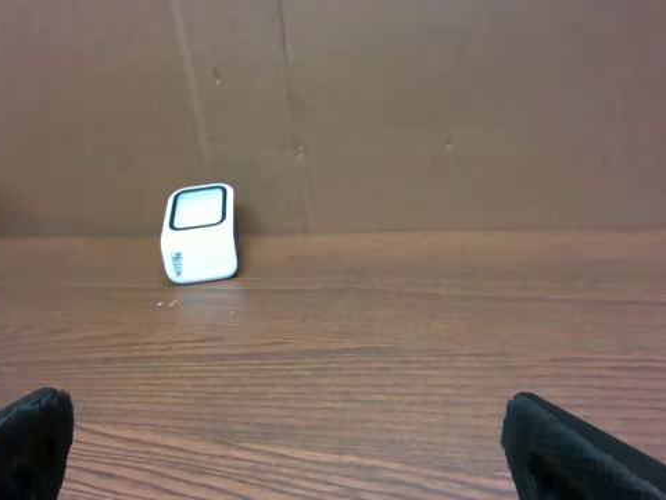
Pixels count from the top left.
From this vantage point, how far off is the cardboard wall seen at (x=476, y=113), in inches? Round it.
22 inches
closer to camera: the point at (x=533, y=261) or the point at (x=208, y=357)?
the point at (x=208, y=357)
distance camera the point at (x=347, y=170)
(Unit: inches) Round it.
24 inches
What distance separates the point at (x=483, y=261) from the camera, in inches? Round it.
21 inches
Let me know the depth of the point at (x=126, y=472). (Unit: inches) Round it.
12 inches
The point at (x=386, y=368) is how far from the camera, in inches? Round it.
15 inches
